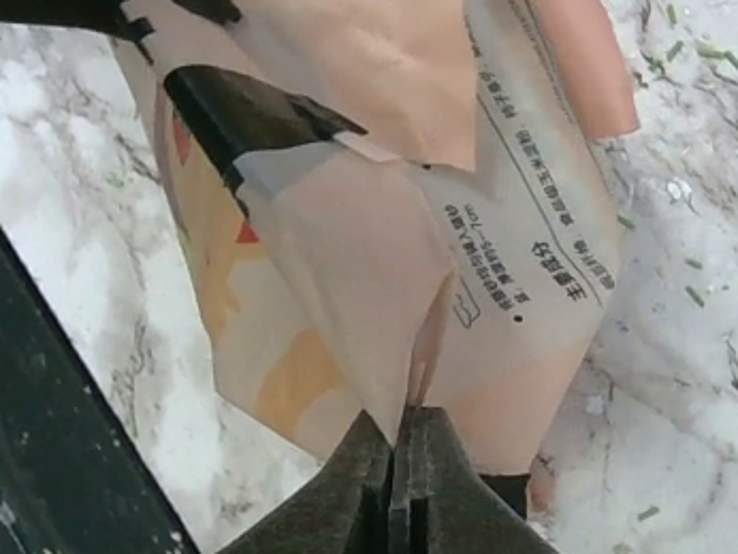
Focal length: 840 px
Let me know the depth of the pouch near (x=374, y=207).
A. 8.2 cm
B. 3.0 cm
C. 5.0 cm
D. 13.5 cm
D. 13.5 cm
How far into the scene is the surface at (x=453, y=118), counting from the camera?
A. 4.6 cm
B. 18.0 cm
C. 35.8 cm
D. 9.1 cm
B. 18.0 cm
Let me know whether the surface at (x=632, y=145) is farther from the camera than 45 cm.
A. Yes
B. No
B. No
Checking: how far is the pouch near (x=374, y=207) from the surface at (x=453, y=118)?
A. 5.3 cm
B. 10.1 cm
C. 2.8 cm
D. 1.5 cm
A. 5.3 cm
